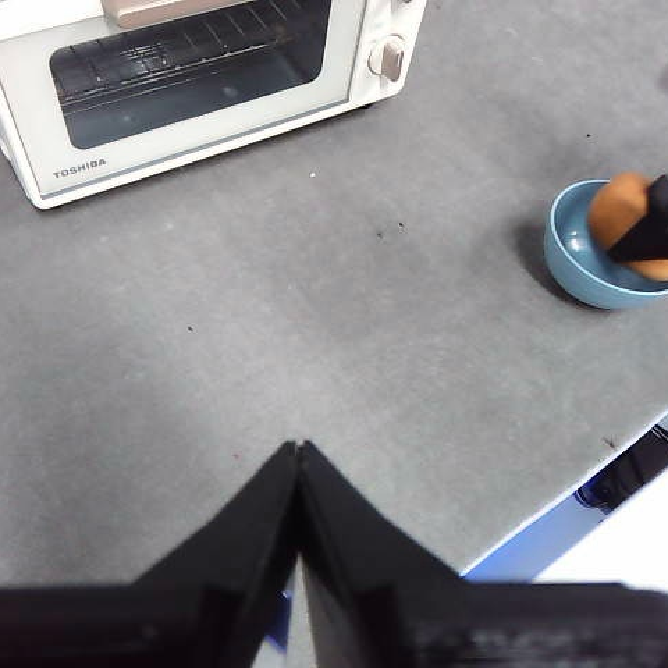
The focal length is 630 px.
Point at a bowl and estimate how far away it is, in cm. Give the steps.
Location: (579, 256)
Edge pixels: (554, 199), (641, 304)
Size in the image = √((641 - 554)² + (304 - 199)²) = 136 px
True size ≈ 10.7 cm
Depth = focal length · true size / size in the image = 630 · 10.7 / 136 = 49.6 cm
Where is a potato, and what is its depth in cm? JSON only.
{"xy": [624, 212], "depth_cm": 49.3}
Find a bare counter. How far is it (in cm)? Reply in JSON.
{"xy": [191, 320], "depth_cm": 49.7}
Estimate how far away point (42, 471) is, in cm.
42.7
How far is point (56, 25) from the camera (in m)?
0.40
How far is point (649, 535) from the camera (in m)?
0.44
